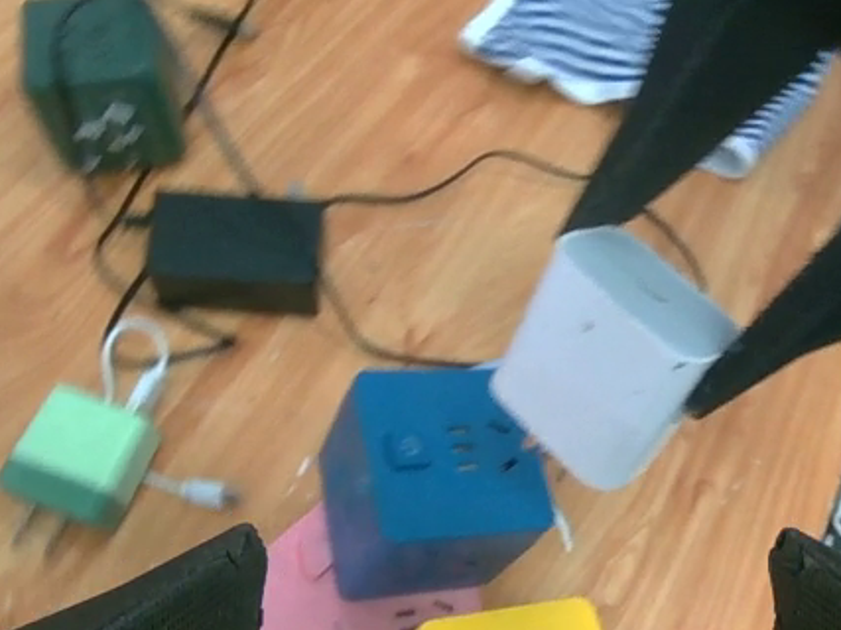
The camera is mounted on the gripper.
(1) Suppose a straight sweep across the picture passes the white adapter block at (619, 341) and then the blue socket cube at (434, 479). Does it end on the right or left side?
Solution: left
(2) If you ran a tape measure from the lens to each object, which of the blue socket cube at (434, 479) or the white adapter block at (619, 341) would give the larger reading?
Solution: the blue socket cube
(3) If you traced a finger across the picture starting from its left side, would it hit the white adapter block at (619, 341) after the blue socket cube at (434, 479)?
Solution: yes
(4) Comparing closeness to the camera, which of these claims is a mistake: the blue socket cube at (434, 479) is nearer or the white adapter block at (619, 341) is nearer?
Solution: the blue socket cube is nearer
